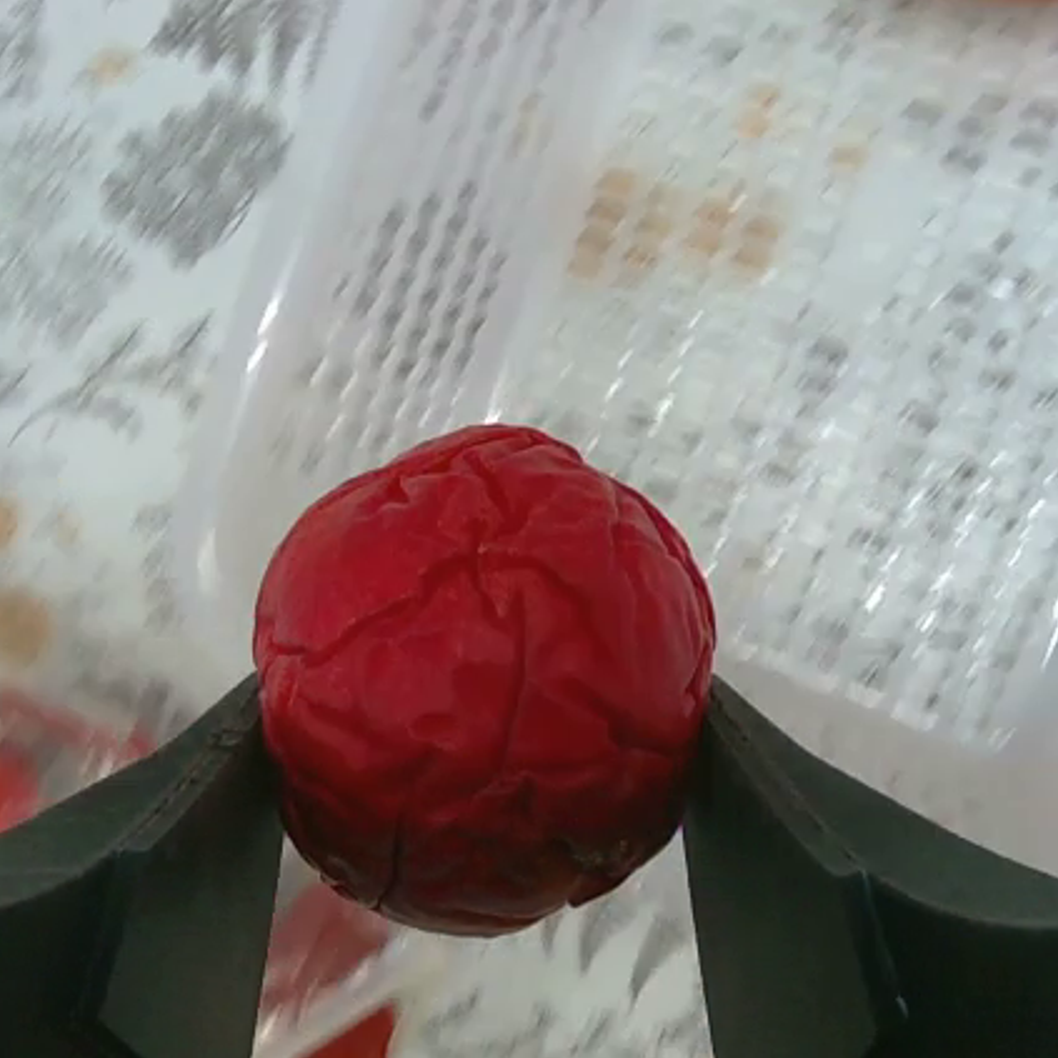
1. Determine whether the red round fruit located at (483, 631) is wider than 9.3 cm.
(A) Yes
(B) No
(B) No
